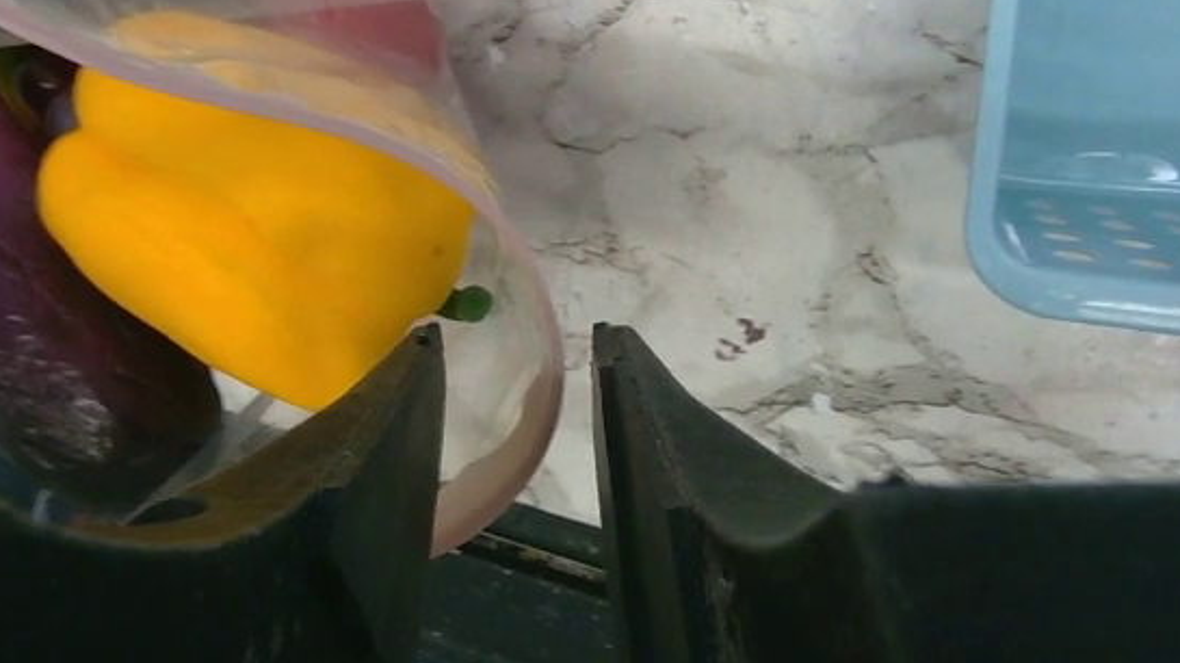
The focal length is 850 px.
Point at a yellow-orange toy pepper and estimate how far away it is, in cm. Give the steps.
Location: (282, 248)
Edges: (46, 158), (427, 315)
Span in pixels = sqrt((427 - 46)^2 + (315 - 158)^2) = 412 px
Real span: about 8.3 cm
Distance = focal length * real span / span in pixels = 850 * 8.3 / 412 = 17.1 cm
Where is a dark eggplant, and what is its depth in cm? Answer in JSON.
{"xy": [85, 395], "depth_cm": 18.0}
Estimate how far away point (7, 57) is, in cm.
18.8
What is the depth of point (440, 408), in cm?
15.0
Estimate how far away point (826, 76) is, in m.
0.267
